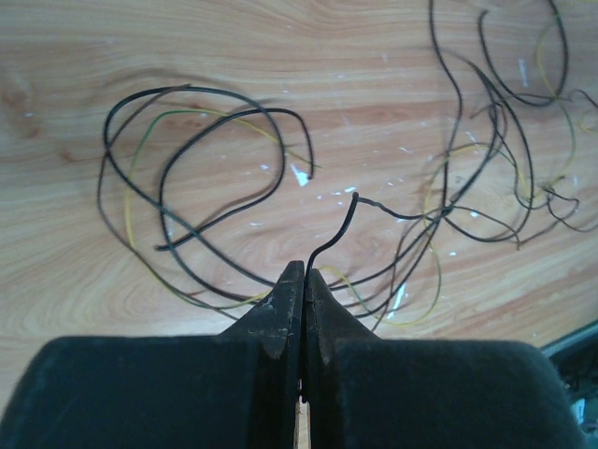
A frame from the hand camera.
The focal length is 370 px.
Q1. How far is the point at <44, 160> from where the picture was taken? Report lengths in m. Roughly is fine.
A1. 0.20 m

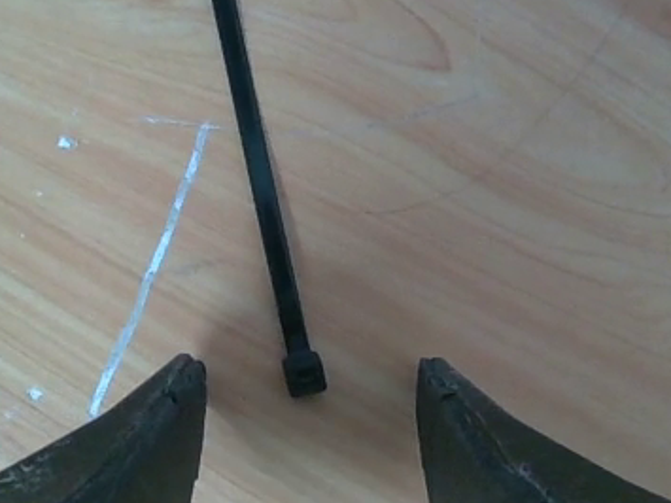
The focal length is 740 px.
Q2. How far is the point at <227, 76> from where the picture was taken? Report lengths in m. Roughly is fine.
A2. 0.15 m

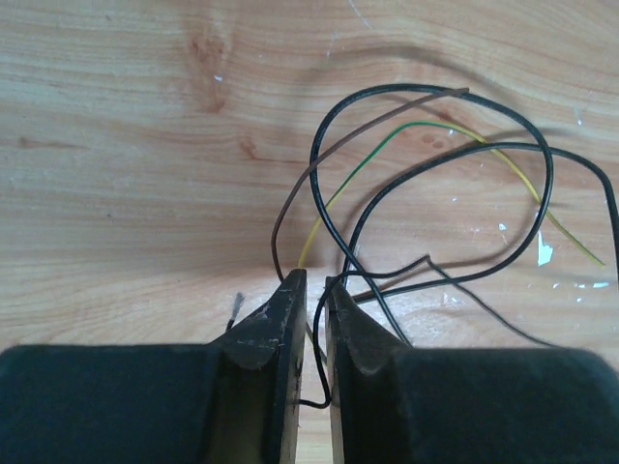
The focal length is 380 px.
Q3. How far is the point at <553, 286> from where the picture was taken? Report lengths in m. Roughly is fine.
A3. 0.19 m

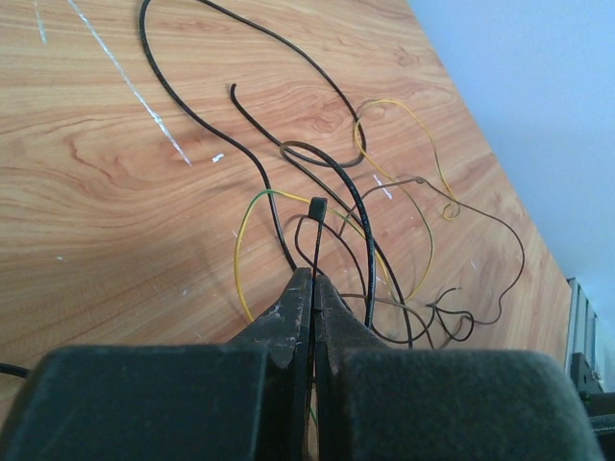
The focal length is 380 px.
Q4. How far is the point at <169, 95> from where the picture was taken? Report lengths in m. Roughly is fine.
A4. 0.20 m

